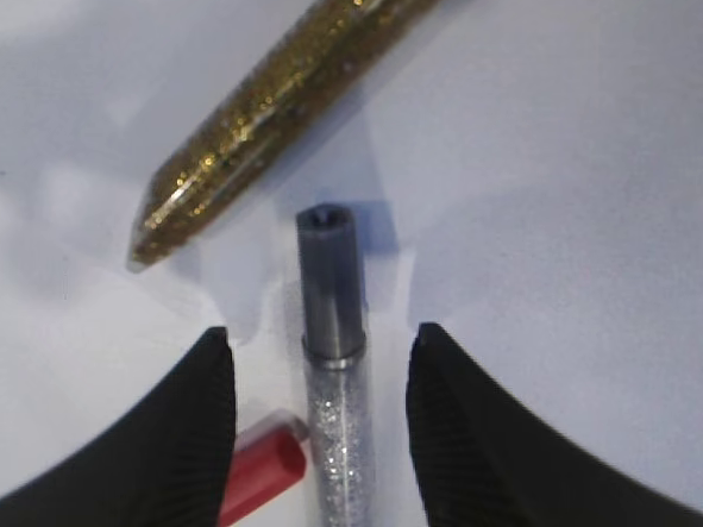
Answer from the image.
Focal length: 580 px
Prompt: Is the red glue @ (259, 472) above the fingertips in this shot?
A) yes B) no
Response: B

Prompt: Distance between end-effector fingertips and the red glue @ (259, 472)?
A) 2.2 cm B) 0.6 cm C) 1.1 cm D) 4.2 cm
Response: D

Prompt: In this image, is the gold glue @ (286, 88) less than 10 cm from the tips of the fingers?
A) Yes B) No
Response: A

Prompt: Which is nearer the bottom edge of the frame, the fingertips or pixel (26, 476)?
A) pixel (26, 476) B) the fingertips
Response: A

